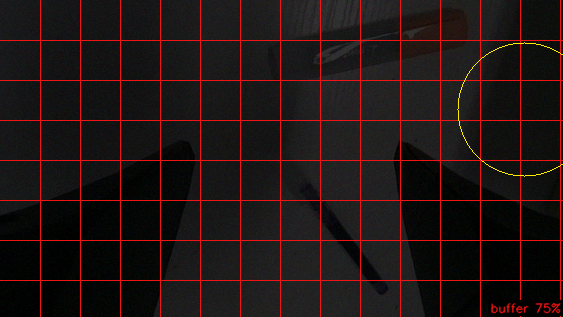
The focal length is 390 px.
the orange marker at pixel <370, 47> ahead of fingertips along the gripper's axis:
3.5 inches
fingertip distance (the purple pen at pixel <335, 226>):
5.5 inches
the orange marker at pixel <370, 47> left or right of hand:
Right
